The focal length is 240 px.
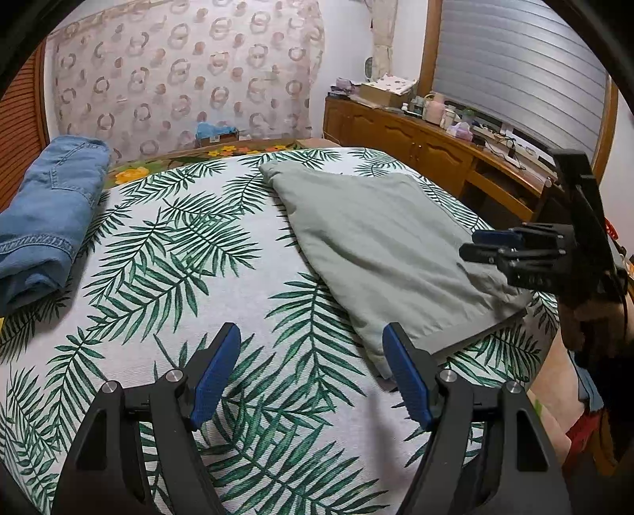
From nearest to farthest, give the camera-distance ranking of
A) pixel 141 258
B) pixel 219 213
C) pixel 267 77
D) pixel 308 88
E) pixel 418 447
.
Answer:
pixel 418 447 < pixel 141 258 < pixel 219 213 < pixel 267 77 < pixel 308 88

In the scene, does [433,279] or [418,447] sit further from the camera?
[433,279]

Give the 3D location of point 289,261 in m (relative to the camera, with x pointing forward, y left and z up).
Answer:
(0.204, 0.018, 0.005)

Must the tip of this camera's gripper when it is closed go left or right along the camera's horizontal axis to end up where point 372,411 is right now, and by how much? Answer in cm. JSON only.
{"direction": "right", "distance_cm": 3.6}

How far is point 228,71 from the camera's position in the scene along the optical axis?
138.0cm

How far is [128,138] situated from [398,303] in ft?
7.054

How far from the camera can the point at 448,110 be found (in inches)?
47.98

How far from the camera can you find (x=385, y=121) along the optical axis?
4.703 feet

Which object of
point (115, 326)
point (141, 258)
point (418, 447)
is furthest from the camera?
point (141, 258)

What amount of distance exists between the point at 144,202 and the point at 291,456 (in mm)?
319

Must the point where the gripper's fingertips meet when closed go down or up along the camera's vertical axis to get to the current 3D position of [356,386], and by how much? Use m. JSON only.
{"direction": "down", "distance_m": 0.037}

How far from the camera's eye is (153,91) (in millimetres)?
1198

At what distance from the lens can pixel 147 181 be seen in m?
0.295

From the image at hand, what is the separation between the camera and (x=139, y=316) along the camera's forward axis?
0.148 metres

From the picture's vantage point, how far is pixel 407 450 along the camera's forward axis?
103mm

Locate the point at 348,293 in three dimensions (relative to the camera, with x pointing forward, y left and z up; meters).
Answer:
(0.178, -0.028, -0.019)

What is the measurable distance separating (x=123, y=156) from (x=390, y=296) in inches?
85.91

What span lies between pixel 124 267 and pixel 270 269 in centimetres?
14.0

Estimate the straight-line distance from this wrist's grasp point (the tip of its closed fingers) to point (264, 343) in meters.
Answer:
0.036

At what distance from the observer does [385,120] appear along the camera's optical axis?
4.703ft

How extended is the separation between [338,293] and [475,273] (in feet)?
0.476

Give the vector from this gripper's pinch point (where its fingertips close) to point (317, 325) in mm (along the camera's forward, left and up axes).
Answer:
(33, -5, -5)

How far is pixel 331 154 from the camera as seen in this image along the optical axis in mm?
404

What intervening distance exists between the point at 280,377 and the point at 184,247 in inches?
5.79

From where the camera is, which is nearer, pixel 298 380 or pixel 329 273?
pixel 298 380

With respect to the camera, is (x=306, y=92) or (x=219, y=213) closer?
(x=219, y=213)

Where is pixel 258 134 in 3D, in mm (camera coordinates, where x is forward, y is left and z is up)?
(1849, 446, 1127)
